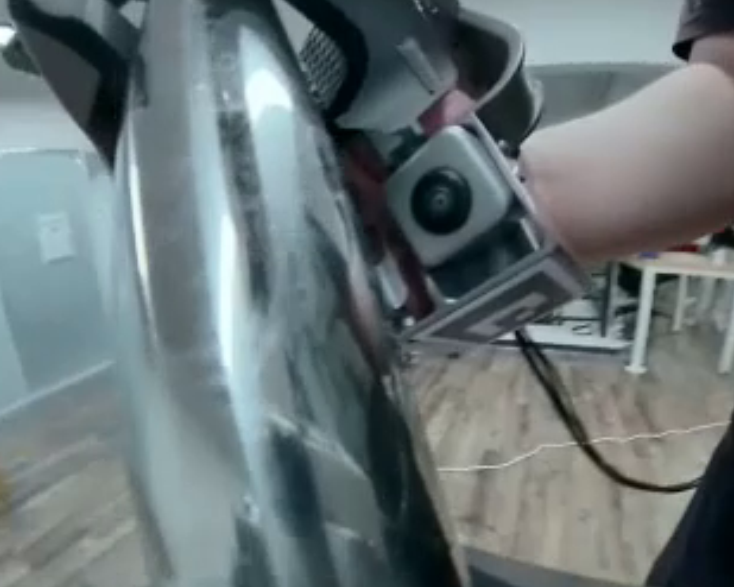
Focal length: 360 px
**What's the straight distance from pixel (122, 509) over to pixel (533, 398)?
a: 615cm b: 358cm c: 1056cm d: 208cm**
d: 208cm

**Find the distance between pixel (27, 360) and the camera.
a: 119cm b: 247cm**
b: 247cm

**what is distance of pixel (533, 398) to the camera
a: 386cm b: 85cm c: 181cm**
c: 181cm

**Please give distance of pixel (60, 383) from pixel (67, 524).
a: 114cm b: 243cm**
b: 243cm

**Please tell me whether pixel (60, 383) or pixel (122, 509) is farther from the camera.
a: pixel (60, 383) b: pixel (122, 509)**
a: pixel (60, 383)

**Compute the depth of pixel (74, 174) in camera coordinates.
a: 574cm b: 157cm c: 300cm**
c: 300cm

